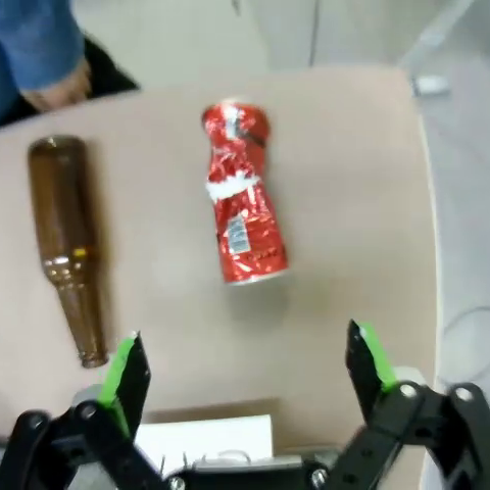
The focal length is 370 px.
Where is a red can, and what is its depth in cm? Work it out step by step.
Location: (250, 245)
Opposite edges: (230, 101), (254, 281)
Apparent size = sqrt((254 - 230)**2 + (281 - 101)**2) = 182 px
Physical size ~ 13.0 cm
Depth = focal length * physical size / apparent size = 370 * 13.0 / 182 = 26.4 cm
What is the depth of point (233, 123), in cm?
25.3
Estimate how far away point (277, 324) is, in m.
0.307
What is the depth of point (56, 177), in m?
0.267
